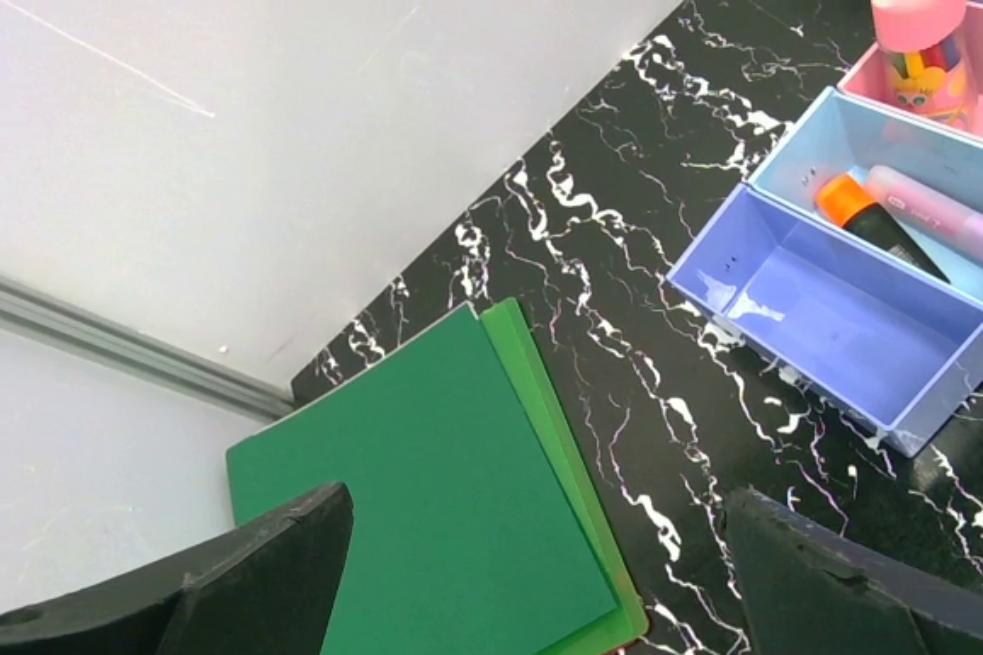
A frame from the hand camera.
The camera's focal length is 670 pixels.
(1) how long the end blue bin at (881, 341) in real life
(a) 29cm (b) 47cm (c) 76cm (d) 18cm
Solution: (d)
